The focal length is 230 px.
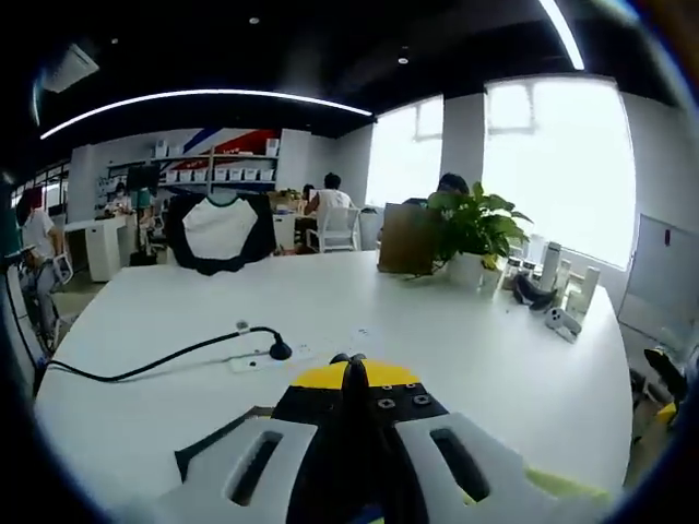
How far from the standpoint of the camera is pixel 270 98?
3221mm

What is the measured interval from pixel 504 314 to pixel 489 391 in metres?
0.34

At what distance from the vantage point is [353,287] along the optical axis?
0.67 meters

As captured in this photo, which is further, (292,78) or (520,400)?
(292,78)

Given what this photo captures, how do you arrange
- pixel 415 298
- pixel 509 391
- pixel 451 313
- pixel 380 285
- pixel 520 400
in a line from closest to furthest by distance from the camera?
pixel 520 400 < pixel 509 391 < pixel 451 313 < pixel 415 298 < pixel 380 285

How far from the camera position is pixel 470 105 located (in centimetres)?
207.7

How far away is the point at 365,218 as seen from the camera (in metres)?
1.75

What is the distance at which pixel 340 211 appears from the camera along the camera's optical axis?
258.9 centimetres

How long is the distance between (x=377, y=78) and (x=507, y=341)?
3359 mm

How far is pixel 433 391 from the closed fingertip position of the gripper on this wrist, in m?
0.25

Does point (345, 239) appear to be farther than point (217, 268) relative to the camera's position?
Yes

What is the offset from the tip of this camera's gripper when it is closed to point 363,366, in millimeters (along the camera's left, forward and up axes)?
(-5, -19, -3)

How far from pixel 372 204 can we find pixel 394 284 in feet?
11.40

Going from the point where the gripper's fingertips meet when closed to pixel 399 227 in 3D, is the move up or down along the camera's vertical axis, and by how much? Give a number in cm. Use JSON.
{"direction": "up", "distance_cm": 16.4}

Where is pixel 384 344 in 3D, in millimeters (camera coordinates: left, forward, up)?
(-51, 408, -160)

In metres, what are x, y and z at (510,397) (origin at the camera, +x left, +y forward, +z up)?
(-0.243, 0.254, -0.220)

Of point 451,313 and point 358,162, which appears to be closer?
point 451,313

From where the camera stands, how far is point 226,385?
9.80 inches

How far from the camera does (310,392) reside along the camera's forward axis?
0.253 ft

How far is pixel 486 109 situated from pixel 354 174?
3007 millimetres

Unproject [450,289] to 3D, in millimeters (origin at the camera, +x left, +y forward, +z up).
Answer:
(-308, 714, -101)

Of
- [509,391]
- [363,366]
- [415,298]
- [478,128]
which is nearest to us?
[363,366]

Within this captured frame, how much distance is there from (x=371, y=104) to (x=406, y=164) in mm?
1334

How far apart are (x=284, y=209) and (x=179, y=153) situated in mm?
3334

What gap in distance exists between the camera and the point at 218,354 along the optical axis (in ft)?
1.01

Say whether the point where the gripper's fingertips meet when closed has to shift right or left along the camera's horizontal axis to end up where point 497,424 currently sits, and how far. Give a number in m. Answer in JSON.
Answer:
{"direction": "right", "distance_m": 0.195}

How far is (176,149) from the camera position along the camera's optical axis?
3.23m
